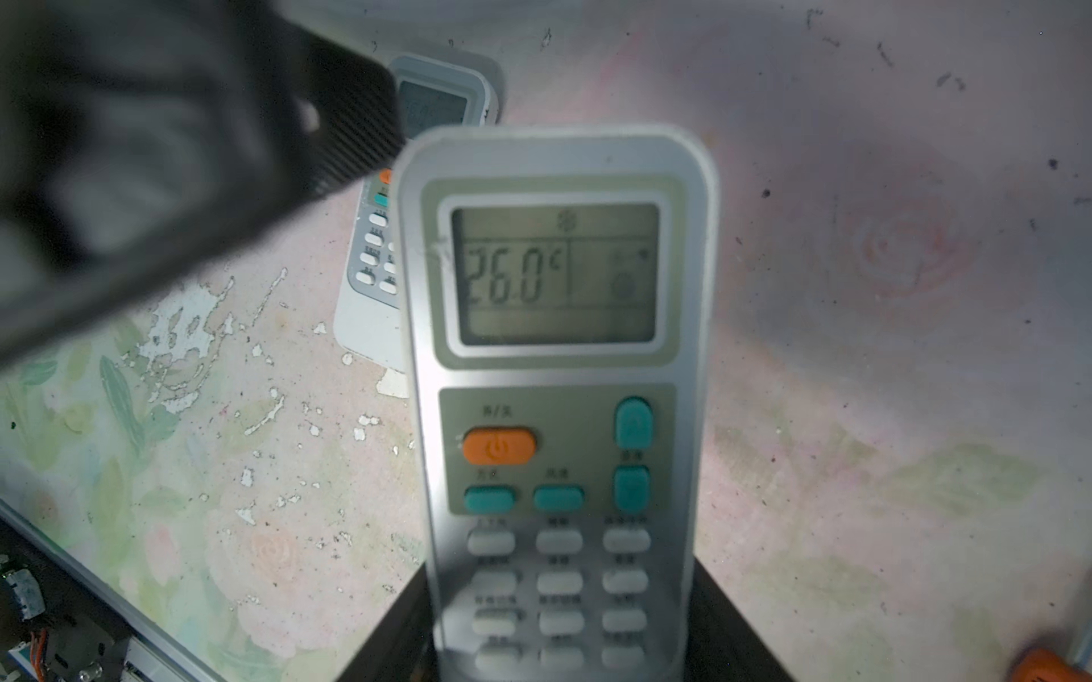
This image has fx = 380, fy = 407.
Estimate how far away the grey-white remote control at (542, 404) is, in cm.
6.7
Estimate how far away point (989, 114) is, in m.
0.143
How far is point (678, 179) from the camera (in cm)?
6.0
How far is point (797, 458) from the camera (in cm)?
17.1
